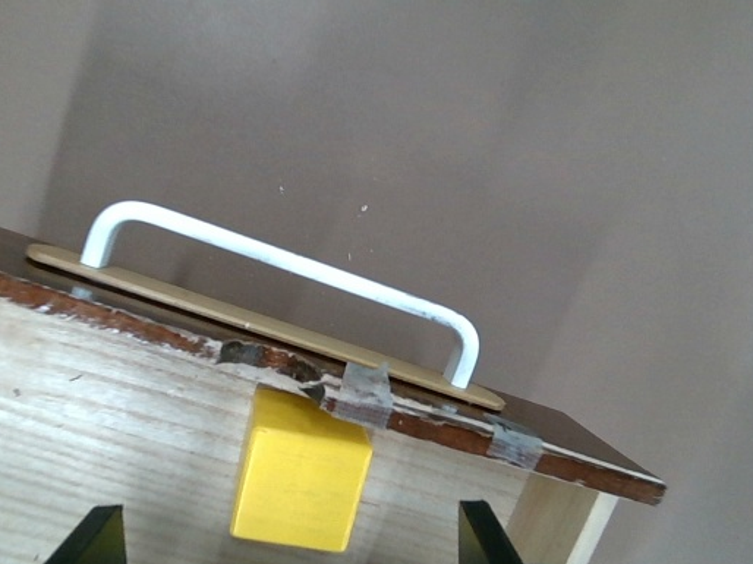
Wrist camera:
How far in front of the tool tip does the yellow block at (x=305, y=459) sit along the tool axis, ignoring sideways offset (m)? The yellow block at (x=305, y=459): 0.059 m.
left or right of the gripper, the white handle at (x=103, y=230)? Should be left.
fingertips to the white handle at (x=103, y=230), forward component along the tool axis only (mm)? 65 mm in the pointing direction.
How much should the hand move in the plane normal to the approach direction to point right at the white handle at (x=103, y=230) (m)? The gripper should go 0.076 m left and 0.082 m up.
